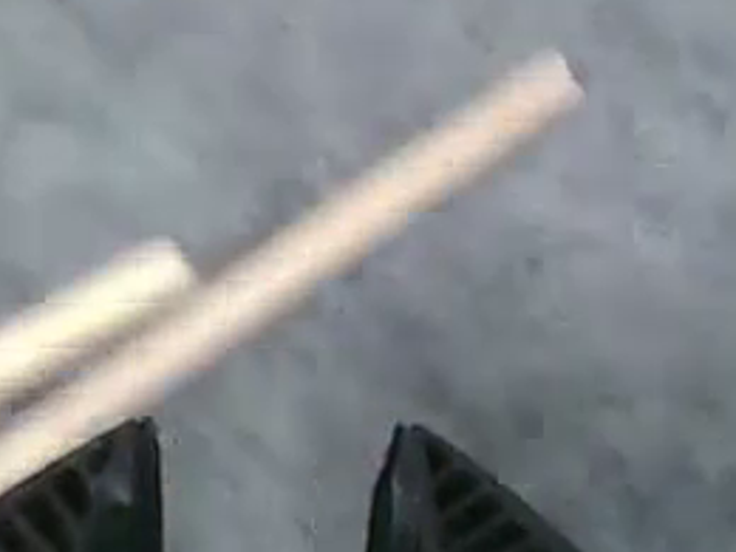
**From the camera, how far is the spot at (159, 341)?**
Approx. 17.1 cm.

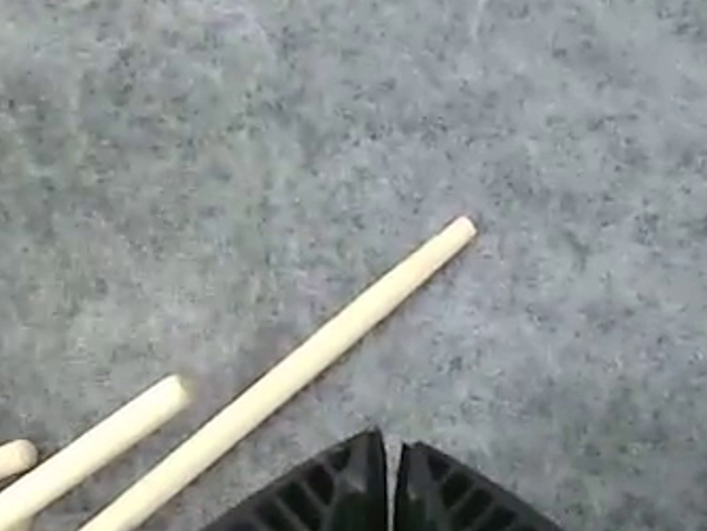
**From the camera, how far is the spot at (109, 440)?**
Approx. 16.5 cm.

